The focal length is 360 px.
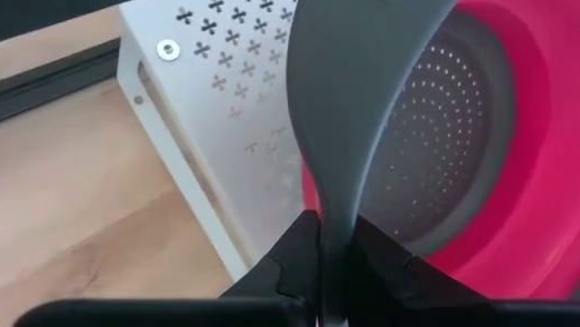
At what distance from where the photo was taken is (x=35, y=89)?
0.787 feet

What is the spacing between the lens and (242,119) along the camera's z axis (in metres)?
0.156

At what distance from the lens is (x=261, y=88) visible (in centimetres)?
16.0

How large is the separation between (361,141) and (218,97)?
0.283 feet

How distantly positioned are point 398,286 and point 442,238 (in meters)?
0.139

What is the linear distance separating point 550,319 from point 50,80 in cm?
28.9

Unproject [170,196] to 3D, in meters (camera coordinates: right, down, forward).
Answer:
(-0.092, 0.025, 0.280)

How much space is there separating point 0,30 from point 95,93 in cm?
6.5

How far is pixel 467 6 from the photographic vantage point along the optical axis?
135mm

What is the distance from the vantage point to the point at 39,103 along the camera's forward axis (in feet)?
0.796

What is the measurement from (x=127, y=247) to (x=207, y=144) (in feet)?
0.528

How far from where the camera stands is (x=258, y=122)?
159mm

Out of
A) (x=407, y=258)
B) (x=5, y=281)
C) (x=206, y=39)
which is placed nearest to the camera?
(x=407, y=258)

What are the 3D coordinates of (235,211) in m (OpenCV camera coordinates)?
(-0.023, 0.021, 0.154)

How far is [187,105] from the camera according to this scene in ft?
0.475

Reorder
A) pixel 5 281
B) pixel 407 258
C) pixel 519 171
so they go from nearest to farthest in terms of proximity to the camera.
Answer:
1. pixel 407 258
2. pixel 519 171
3. pixel 5 281

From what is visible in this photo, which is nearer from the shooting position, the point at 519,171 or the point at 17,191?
the point at 519,171

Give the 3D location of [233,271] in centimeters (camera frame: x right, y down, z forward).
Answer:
(-4.6, 8.9, 29.8)

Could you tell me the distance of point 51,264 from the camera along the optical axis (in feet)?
0.808

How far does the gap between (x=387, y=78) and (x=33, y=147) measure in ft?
0.829

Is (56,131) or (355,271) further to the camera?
(56,131)

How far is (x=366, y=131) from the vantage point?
0.081 metres

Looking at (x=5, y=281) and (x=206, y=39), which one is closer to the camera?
(x=206, y=39)
